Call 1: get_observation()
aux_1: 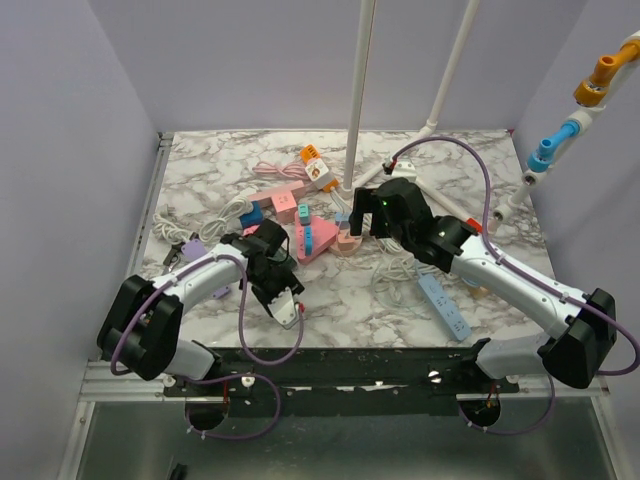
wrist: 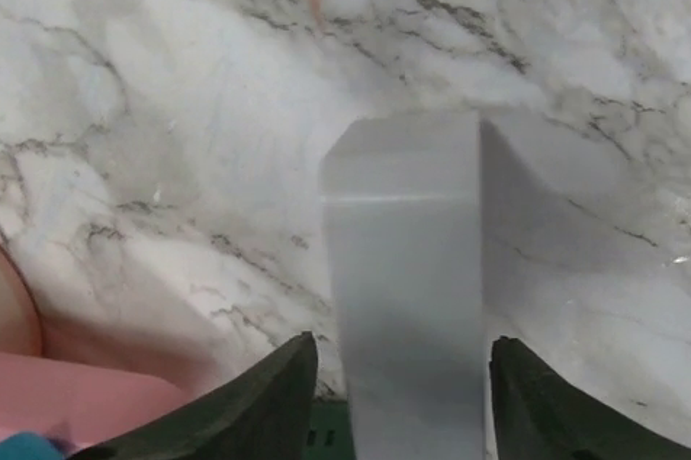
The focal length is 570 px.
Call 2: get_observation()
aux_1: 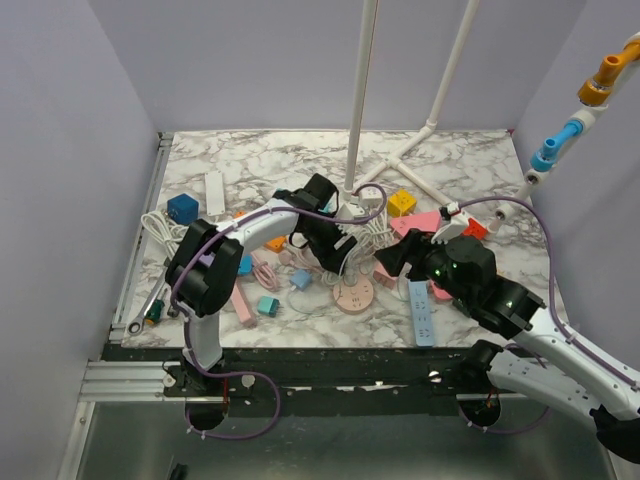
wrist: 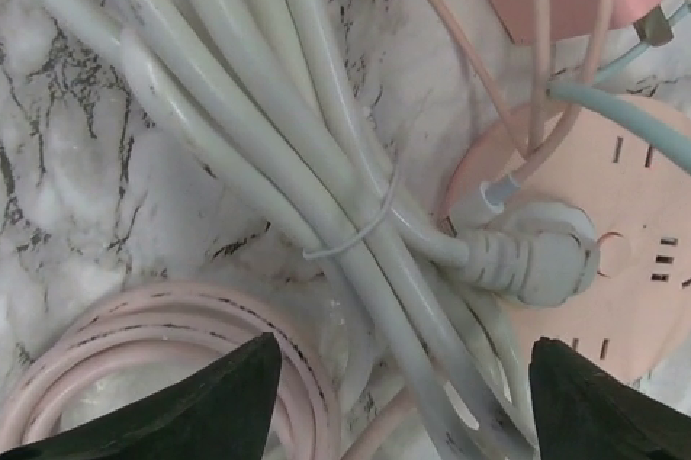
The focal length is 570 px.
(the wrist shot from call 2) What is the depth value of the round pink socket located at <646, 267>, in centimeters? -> Estimated at 19.2 cm.
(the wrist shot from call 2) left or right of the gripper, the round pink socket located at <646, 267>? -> The round pink socket located at <646, 267>? right.
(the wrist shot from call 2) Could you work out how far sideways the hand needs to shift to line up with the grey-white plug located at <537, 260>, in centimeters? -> Looks like 3.2 cm right.
